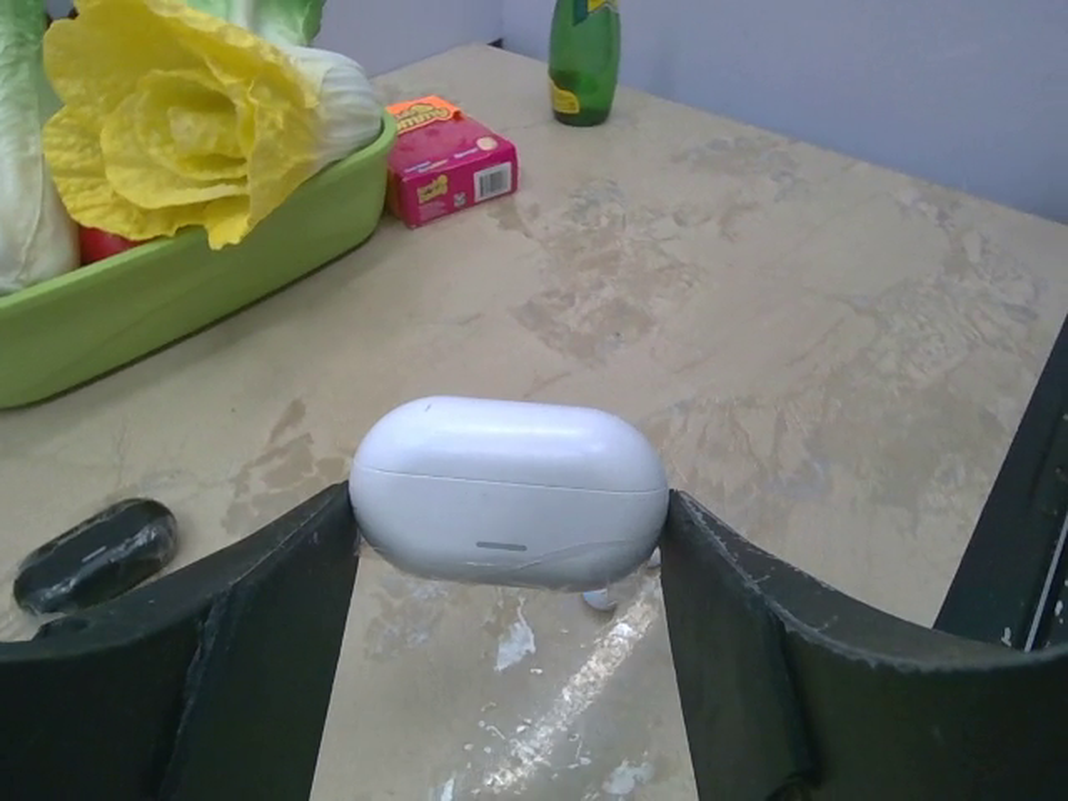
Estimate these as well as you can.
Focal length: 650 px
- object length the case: 6 centimetres
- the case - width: 4 centimetres
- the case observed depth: 13 centimetres
